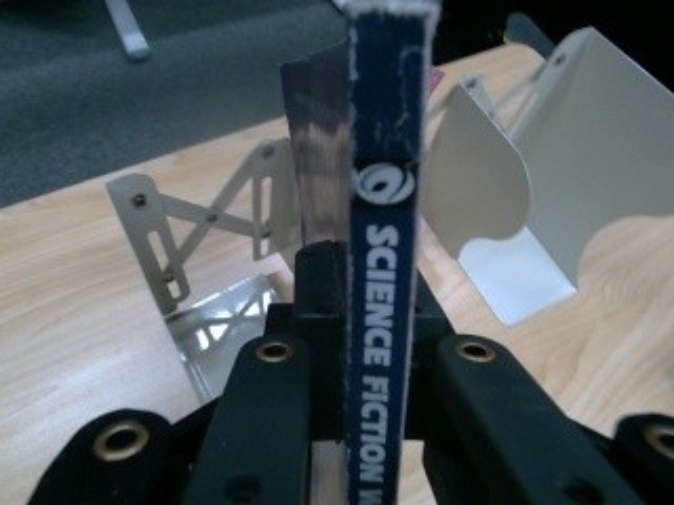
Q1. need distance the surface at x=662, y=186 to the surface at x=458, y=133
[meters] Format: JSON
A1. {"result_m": 0.142}

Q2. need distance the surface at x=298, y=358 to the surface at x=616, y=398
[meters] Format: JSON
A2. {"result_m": 0.396}

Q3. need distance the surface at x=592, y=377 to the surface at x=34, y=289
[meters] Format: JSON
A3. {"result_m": 0.460}

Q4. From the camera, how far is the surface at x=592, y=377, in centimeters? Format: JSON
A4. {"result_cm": 38.6}

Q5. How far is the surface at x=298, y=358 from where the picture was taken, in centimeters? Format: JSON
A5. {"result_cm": 7.3}

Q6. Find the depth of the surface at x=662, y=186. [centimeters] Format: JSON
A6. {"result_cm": 32.7}

